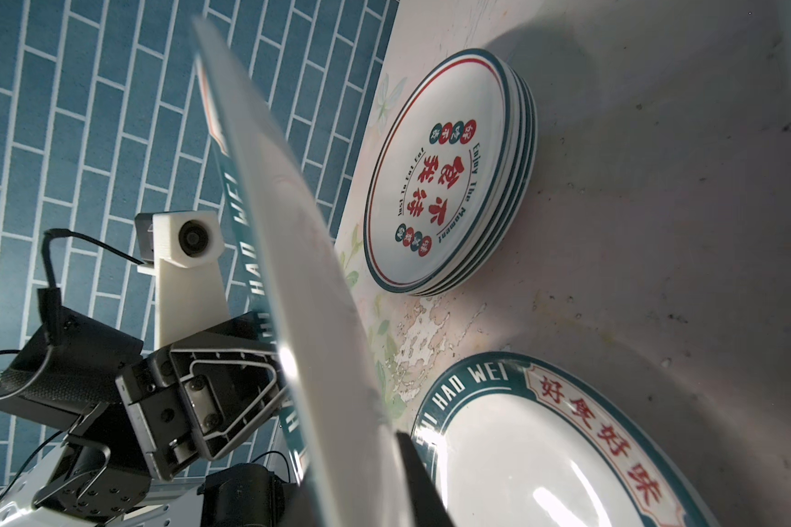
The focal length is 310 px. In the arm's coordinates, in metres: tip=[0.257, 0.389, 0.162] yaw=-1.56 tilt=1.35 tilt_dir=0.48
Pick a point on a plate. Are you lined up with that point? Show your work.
Plate: pixel (536, 457)
Spot straight below the gripper: (601, 462)
Offset right in the image ≈ -0.040 m
Offset up in the image ≈ 0.005 m
Image right, in the arm's axes = (cos(yaw), sin(yaw)) = (cos(-1.56), sin(-1.56)) = (0.011, -1.000)
Image up, in the arm's axes = (-sin(yaw), cos(yaw)) = (1.000, 0.011)
Move = offset right × image right + offset up × image up = -0.040 × (0.011, -1.000) + 0.005 × (1.000, 0.011) = (0.005, 0.040) m
Goal = tip + move = (0.257, 0.389) + (0.005, 0.040) = (0.262, 0.429) m
Length of the move = √(0.005² + 0.040²) = 0.040 m
Lined up (within 0.02 m)? 0.040 ≥ 0.02, so no
